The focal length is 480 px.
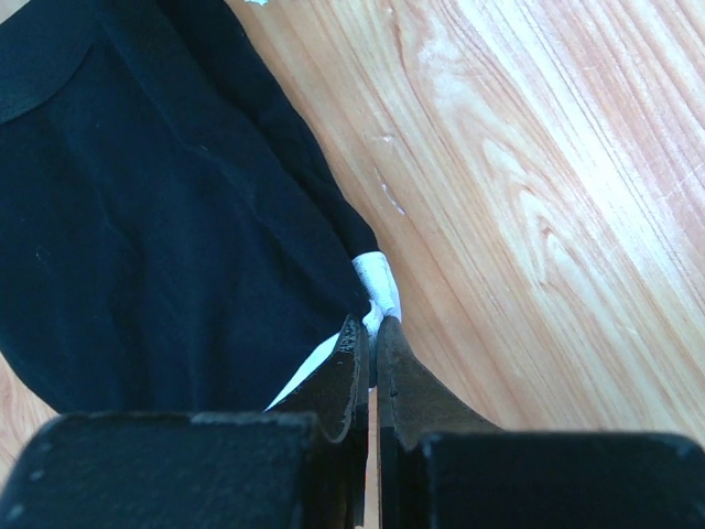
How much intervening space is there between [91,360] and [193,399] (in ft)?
0.156

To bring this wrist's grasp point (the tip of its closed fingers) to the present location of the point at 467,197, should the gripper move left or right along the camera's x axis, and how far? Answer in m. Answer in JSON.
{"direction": "right", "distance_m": 0.031}

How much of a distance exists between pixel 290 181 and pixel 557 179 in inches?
3.45

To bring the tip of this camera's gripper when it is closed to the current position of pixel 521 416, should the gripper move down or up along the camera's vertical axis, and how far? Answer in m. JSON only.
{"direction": "down", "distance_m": 0.036}

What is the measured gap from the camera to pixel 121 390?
205 mm

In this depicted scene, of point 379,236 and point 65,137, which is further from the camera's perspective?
point 65,137

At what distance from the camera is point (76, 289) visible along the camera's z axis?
0.203 metres

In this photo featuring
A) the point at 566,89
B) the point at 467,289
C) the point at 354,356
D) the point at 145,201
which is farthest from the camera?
the point at 145,201

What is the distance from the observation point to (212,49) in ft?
0.561

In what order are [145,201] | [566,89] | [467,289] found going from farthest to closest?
1. [145,201]
2. [467,289]
3. [566,89]

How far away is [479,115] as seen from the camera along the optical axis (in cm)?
15.0

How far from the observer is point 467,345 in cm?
16.8

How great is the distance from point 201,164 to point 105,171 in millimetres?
43

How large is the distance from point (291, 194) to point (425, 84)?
57 millimetres

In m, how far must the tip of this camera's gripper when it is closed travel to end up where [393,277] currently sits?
0.028

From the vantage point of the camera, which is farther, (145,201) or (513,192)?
(145,201)

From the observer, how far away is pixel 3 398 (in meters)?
0.261

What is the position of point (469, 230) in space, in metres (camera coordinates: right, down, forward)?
(0.040, -0.011, 0.159)

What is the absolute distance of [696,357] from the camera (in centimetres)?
14.3

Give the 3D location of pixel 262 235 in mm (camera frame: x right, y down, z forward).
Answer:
(-32, -11, 175)

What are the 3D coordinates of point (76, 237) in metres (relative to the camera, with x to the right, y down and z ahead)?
(-0.112, -0.011, 0.200)

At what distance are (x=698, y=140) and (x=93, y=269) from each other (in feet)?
0.722

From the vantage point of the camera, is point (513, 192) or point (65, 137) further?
point (65, 137)

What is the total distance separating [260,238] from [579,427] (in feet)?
0.431

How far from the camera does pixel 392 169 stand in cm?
16.3

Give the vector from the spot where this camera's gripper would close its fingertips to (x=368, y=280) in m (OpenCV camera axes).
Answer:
(-0.002, -0.013, 0.012)

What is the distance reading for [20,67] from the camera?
19.5 cm
